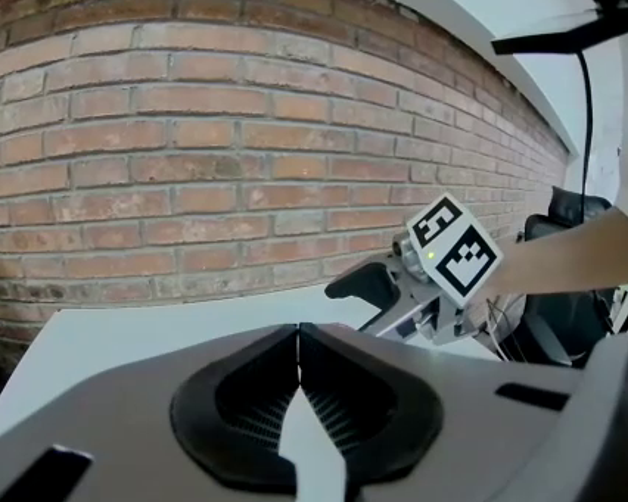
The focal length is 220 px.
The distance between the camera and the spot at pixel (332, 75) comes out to 36.7cm.
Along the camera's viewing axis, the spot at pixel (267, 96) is 34.0cm out.
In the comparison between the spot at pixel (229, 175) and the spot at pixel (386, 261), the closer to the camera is the spot at pixel (386, 261).
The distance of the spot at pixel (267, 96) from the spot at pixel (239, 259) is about 32.6cm.
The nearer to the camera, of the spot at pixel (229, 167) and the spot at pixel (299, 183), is the spot at pixel (229, 167).
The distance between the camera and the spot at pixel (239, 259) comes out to 44.6cm.
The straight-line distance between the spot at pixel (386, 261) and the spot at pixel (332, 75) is 37.8cm.
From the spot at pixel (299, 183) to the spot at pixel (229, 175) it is 14.2cm.
